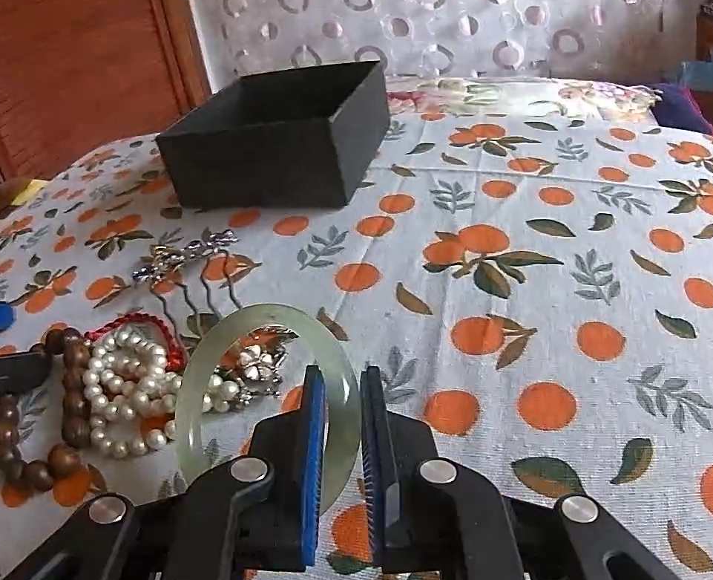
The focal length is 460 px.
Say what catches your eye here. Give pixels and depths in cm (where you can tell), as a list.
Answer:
- pale green bangle [226,355]
- black box [274,147]: 25.1 cm
- bedspread [605,288]: 18.6 cm

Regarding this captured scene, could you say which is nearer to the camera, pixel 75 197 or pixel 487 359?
pixel 487 359

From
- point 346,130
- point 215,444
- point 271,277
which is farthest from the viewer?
point 346,130

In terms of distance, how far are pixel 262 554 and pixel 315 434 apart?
0.031 m

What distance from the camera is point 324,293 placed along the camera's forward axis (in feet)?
0.700

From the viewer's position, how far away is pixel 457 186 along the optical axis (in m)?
0.269

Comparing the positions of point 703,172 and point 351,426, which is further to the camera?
point 703,172

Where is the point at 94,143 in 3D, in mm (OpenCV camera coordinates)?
(-678, -373, 1000)

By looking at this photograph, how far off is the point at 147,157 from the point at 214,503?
41.6 cm

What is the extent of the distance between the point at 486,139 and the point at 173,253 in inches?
9.11

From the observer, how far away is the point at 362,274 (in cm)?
22.0

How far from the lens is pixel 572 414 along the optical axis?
0.145 meters

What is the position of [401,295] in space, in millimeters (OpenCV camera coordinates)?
(20, 3, 205)

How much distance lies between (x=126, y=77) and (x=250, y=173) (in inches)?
44.20

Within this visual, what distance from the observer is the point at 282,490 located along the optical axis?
0.079m

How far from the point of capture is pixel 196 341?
0.661 feet

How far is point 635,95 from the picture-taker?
1077 millimetres

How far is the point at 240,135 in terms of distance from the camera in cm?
25.0
